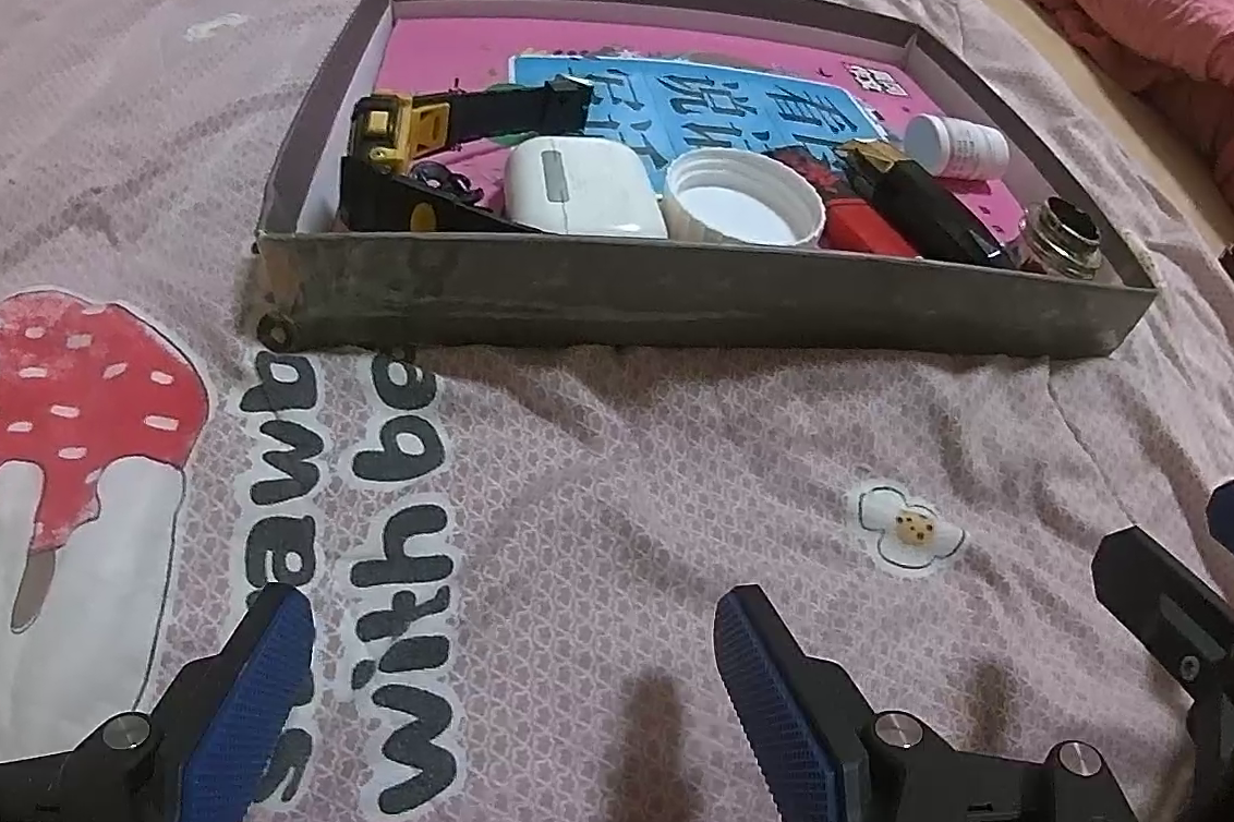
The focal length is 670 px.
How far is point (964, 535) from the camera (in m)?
0.158
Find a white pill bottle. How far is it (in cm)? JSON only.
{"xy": [957, 145], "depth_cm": 21.9}
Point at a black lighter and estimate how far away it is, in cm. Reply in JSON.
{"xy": [924, 210], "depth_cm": 18.9}
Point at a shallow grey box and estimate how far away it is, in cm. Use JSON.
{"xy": [706, 309], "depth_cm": 17.2}
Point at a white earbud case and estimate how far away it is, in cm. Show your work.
Location: (581, 189)
Edge pixels: (503, 182), (652, 189)
Size in the image = sqrt((652 - 503)**2 + (189 - 182)**2) = 149 px
True size ~ 4.3 cm
Depth = focal length * true size / size in the image = 670 * 4.3 / 149 = 19.3 cm
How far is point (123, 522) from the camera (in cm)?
14.1
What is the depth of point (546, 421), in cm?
17.2
